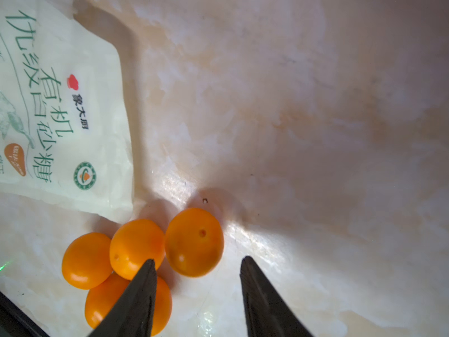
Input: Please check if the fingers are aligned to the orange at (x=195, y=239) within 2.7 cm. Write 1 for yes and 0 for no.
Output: 1
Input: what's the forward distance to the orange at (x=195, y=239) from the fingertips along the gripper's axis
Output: Something like 0.7 cm.
